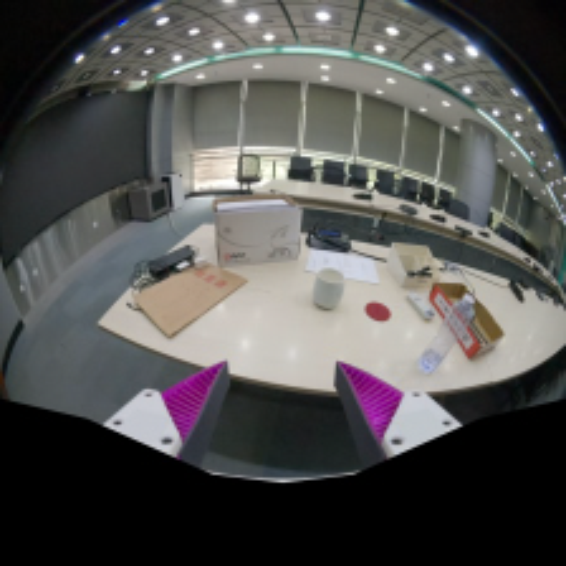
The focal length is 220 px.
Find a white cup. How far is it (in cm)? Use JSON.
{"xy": [327, 289], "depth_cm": 61.9}
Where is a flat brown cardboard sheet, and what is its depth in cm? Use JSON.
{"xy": [185, 296], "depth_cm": 65.9}
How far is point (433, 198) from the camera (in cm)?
468.5
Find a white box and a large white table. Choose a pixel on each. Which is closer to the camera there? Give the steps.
White box: pixel (256, 233), depth ≈ 78.1 cm
Large white table: pixel (266, 334), depth ≈ 57.0 cm
Depths: 57.0 < 78.1
Closer to the camera: large white table
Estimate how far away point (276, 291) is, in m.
0.724
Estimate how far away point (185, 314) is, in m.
0.595
